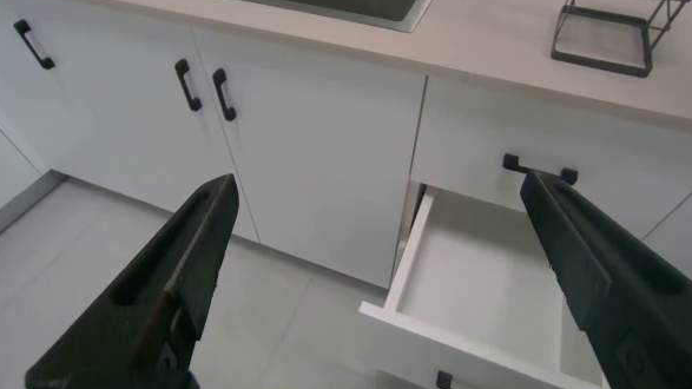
(1) What depth would a depth sensor at the camera report for the open drawer at <485, 298>?
Solution: The camera is 698 mm from the open drawer at <485, 298>.
(2) So how far away from us is the spot at pixel <0, 295> in this picture?
Solution: The camera is 1051 mm from the spot at pixel <0, 295>.
(3) What is the distance between the camera and the spot at pixel <509, 139>?
Solution: It's 525 mm away.
(4) Is the spot at pixel <317, 251> nearer the camera than the spot at pixel <183, 124>, or is it the reverse?
Solution: Going with the spot at pixel <183, 124>.
(5) How far is the open drawer at <485, 298> located from the spot at pixel <271, 55>?
Solution: The distance is about 540 mm.
(6) Range to the spot at pixel <459, 160>?
Solution: Estimated at 585 mm.
(7) Is the spot at pixel <271, 55> further back in the scene than the spot at pixel <261, 284>?
Solution: no
